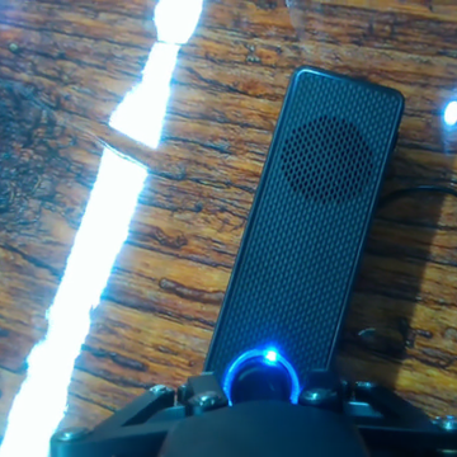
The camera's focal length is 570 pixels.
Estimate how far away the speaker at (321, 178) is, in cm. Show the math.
Actual span: about 14.2 cm
Opposite edges: (268, 362), (351, 79)
Span in the image = sqrt((351 - 268)^2 + (362 - 79)^2) = 295 px
Depth = focal length * actual span / span in the image = 570 * 14.2 / 295 = 27.4 cm
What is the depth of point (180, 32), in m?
0.367
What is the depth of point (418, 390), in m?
0.314
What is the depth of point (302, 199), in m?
0.277
